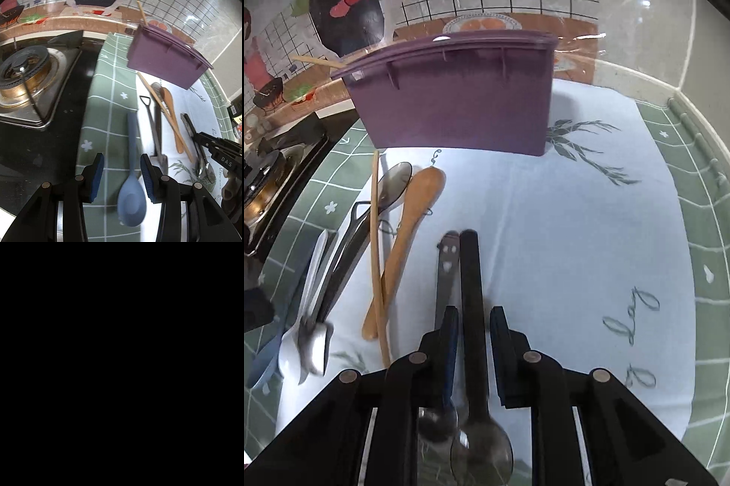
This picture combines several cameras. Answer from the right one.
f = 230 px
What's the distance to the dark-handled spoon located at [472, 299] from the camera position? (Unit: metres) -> around 0.131 m
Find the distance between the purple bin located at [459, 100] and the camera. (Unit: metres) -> around 0.157 m
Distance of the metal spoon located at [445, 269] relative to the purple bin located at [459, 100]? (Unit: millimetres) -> around 131 mm
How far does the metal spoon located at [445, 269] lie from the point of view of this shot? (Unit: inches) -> around 5.7 in
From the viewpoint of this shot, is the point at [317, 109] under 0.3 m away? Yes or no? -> no
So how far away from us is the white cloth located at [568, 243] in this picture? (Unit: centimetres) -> around 14.7 cm
